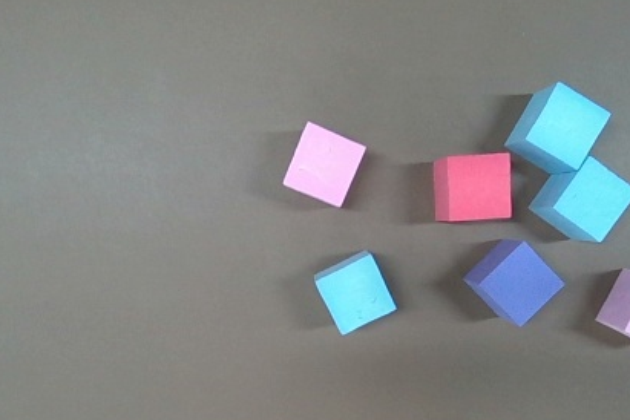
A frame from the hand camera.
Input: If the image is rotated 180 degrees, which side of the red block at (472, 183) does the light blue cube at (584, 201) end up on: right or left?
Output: left
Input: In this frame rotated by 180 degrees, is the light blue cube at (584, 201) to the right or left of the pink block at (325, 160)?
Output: left
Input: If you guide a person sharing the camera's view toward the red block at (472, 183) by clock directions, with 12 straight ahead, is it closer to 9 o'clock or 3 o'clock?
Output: 3 o'clock
